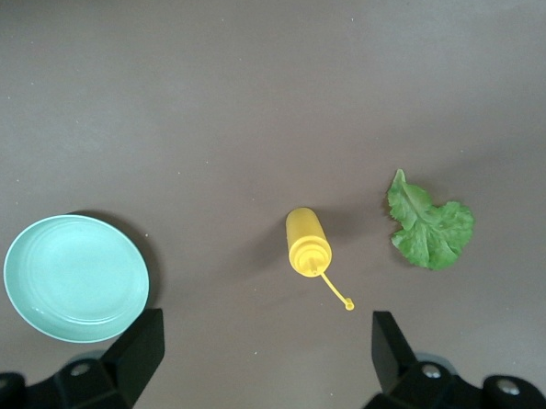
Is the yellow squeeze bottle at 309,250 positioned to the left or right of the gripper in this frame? I'm going with right.
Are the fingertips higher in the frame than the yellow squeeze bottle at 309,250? Nope.
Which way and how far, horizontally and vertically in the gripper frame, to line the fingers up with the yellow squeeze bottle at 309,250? It's 29 millimetres right and 31 millimetres down.
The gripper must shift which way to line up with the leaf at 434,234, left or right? I'd say right.
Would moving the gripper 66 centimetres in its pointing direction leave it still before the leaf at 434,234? Nope.
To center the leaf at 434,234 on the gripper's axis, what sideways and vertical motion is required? It's 227 millimetres right and 52 millimetres down in the gripper's frame.
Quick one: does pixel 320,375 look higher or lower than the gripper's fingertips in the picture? In the picture, pixel 320,375 appears lower than the gripper's fingertips.
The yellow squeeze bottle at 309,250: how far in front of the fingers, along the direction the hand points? 219 millimetres more.
